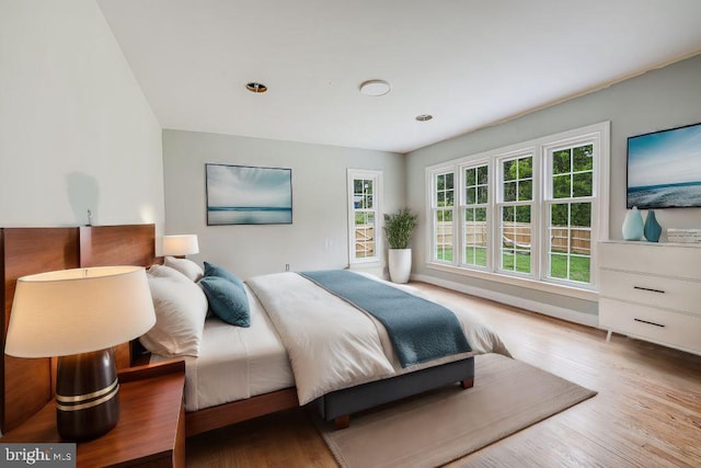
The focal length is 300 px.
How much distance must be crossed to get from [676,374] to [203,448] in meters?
3.42

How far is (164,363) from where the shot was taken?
150cm

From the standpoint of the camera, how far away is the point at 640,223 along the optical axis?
9.12 ft

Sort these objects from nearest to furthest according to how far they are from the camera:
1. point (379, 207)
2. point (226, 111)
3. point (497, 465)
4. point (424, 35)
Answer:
point (497, 465)
point (424, 35)
point (226, 111)
point (379, 207)

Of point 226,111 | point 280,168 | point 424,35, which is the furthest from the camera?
point 280,168

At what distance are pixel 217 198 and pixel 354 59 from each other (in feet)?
9.75

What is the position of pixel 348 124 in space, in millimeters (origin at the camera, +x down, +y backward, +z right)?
(-1502, -4184, -23)

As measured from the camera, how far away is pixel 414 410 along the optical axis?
6.59ft

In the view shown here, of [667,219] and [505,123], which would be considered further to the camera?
[505,123]

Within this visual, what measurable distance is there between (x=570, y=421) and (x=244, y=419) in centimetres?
195

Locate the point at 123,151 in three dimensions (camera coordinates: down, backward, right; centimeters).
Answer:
(-61, -226, -168)

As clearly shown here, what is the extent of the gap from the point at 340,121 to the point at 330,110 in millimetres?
416

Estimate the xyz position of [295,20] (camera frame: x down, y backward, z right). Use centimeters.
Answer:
(-143, -204, -37)

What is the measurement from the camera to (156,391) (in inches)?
52.5

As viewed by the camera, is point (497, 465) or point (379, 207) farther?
point (379, 207)

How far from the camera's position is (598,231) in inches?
128

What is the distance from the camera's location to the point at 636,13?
2027mm

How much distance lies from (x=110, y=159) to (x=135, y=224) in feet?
2.62

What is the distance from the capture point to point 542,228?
12.5 feet

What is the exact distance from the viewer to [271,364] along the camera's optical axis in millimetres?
1723

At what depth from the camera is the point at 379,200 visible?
5855 mm

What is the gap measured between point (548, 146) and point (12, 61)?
446 cm

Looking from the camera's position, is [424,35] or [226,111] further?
[226,111]
